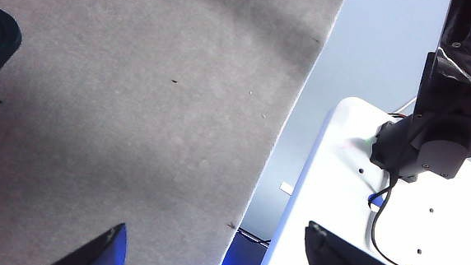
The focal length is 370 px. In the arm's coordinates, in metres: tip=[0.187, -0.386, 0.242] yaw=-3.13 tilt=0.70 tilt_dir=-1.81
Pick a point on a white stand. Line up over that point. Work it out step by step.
White stand: pixel (375, 232)
Going straight down, the gripper lands at: (168, 263)
Gap right in the image ≈ 0.217 m
Gap up in the image ≈ 0.031 m
Image right, in the arm's axes = (cos(yaw), sin(yaw)) = (cos(-3.13), sin(-3.13)) = (-1.000, -0.012)
Image up, in the arm's axes = (-sin(yaw), cos(yaw)) = (0.012, -1.000)
Move = gap right × image right + gap up × image up = 0.217 × (-1.000, -0.012) + 0.031 × (0.012, -1.000) = (-0.217, -0.034) m
Target = tip + move = (0.187, -0.386) + (-0.217, -0.034) = (-0.030, -0.420) m
Distance to move = √((-0.217)² + (-0.034)²) = 0.220 m
Lined up before the move (within 0.02 m)? 0.220 ≥ 0.02, so no
